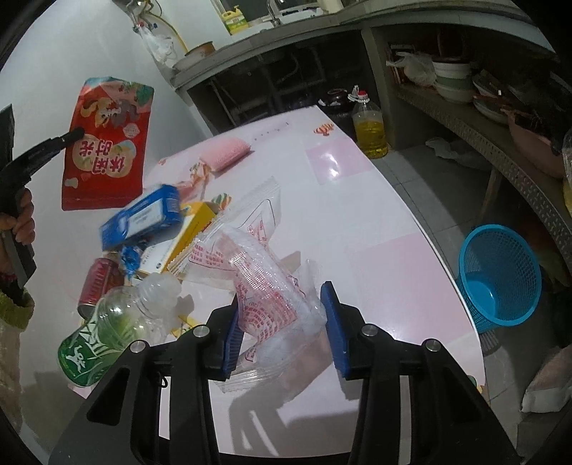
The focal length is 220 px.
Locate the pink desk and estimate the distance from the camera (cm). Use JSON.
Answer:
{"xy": [375, 221], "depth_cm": 18.4}

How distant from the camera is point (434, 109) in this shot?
53.4 centimetres

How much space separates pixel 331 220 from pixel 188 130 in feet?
3.702

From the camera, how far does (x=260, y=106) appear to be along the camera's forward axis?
141.5 cm

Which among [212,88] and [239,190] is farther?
[212,88]

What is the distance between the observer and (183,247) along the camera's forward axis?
0.242m

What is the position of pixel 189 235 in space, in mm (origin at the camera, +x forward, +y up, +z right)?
(249, 0, -115)

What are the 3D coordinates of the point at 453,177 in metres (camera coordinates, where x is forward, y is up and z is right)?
(0.736, 0.261, 0.755)

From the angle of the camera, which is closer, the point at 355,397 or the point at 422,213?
the point at 355,397

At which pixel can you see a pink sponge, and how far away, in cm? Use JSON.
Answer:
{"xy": [223, 153], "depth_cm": 38.6}

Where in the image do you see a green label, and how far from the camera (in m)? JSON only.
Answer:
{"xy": [107, 333], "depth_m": 0.150}

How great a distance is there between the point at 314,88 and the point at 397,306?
4.844ft

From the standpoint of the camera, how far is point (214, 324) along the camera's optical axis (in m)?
0.083

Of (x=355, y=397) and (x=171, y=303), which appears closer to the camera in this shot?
(x=355, y=397)

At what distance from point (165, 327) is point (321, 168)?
0.842 feet

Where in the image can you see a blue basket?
(500, 275)

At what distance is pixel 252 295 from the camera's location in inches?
4.01

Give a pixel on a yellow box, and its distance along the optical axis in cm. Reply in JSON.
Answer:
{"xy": [189, 232], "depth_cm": 24.9}

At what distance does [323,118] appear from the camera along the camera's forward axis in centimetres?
38.1

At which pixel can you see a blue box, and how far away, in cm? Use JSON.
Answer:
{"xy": [143, 218], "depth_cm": 23.7}

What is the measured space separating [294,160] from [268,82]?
125.2cm

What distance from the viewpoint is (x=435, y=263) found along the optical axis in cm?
13.7

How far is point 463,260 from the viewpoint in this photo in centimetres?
35.0
